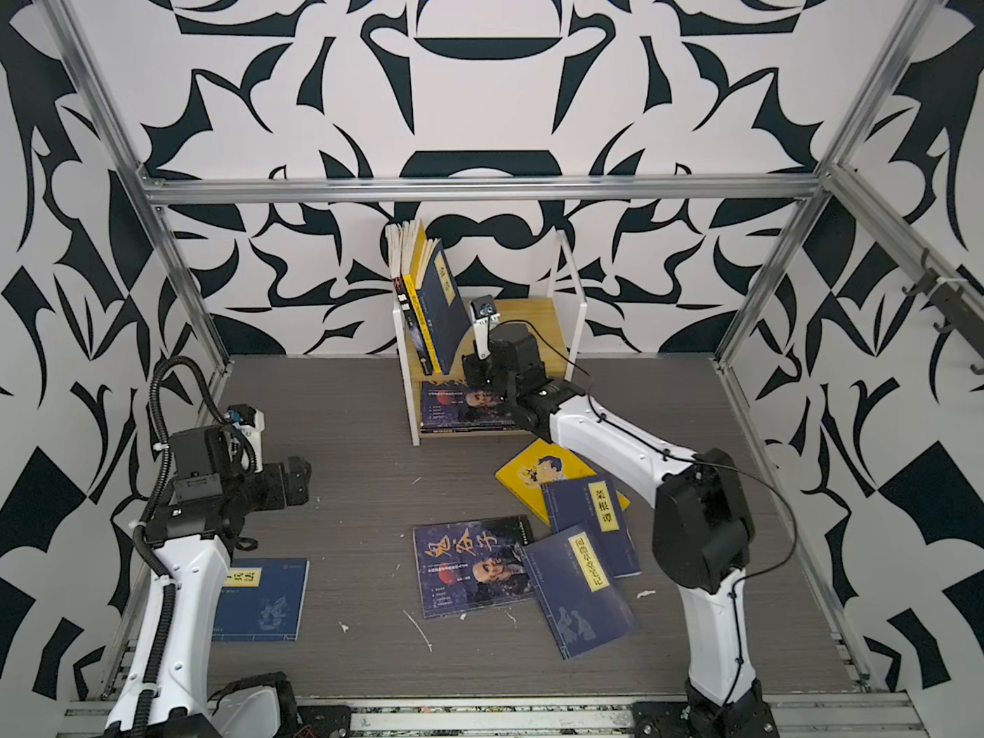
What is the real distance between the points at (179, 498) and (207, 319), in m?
0.693
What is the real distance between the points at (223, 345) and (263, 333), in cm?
11.2
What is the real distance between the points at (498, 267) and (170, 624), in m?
0.889
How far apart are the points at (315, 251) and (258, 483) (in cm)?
55.5
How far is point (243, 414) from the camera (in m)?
0.715
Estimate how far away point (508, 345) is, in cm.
71.6
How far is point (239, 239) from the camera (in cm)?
105.0
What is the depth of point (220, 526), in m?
0.551
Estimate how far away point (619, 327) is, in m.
1.241
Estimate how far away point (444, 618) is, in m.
0.859
